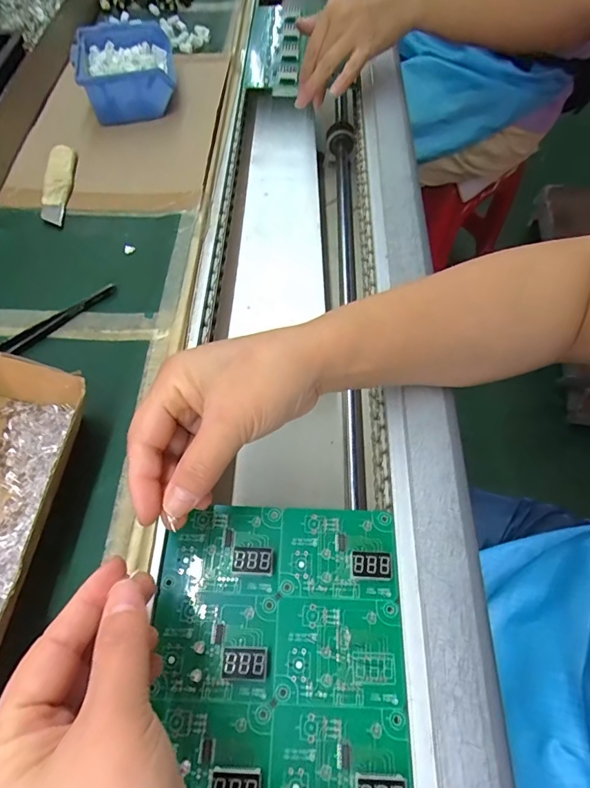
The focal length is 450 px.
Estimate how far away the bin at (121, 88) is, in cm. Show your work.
Edges: (74, 72), (175, 72)
Physical size across the line of sight ≈ 10.8 cm
Size in the image = 175 − 74 = 101 px
Distance = focal length × physical size ÷ size in the image = 450 × 10.8 ÷ 101 = 48.1 cm
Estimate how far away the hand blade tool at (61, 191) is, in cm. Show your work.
Edges: (66, 145), (51, 225)
Physical size across the line of sight ≈ 7.6 cm
Size in the image = √((66 − 51)² + (225 − 145)²) = 81 px
Distance = focal length × physical size ÷ size in the image = 450 × 7.6 ÷ 81 = 42.2 cm
